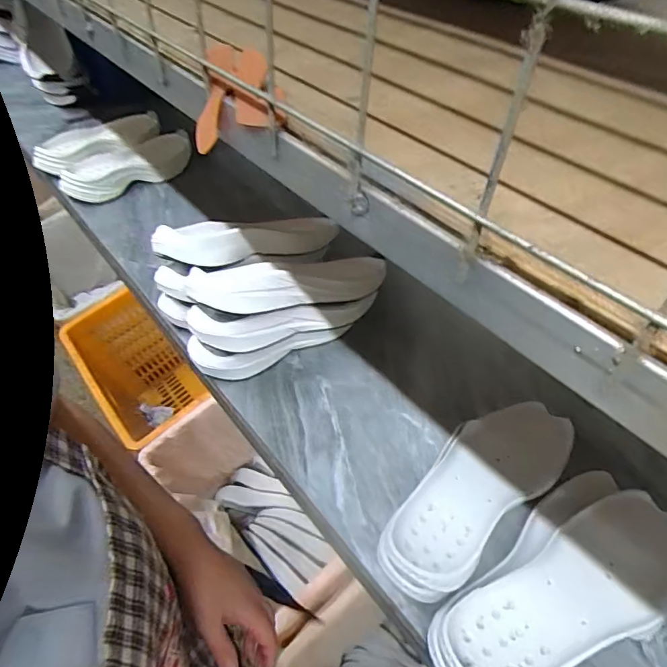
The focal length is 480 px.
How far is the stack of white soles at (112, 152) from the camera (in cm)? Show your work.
Opposite edges: (53, 176), (185, 132)
Actual size ~ 28.3 cm
Apparent size = sqrt((185 - 53)**2 + (176 - 132)**2) = 139 px
Distance from the camera = focal length * actual size / apparent size = 480 * 28.3 / 139 = 97.7 cm
